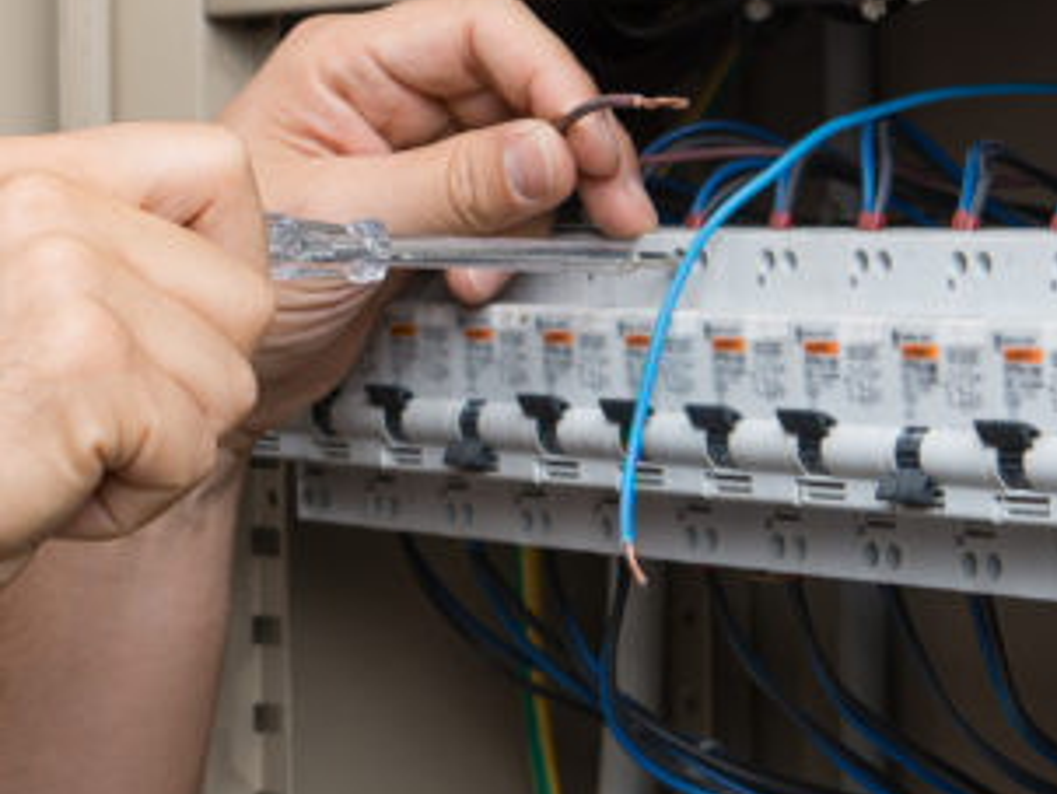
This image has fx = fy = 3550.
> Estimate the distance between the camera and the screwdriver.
82.9cm
